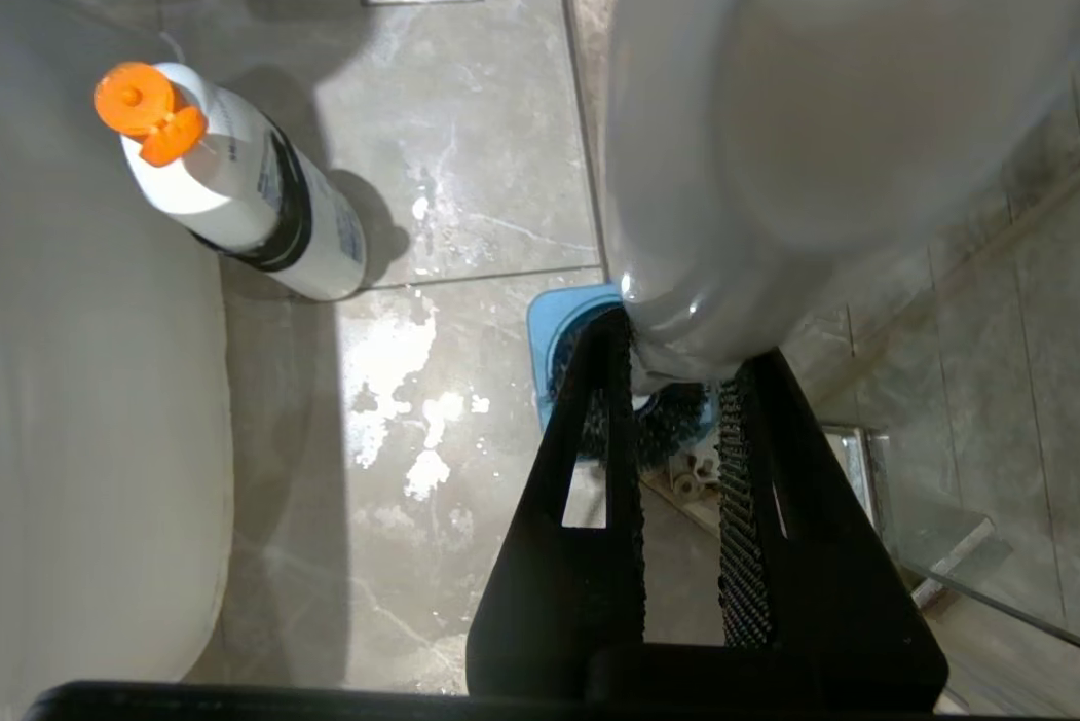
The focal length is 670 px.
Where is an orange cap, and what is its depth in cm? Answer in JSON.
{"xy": [137, 100], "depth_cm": 27.5}
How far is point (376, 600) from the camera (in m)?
0.528
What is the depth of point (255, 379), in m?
0.524
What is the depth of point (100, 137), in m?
0.402
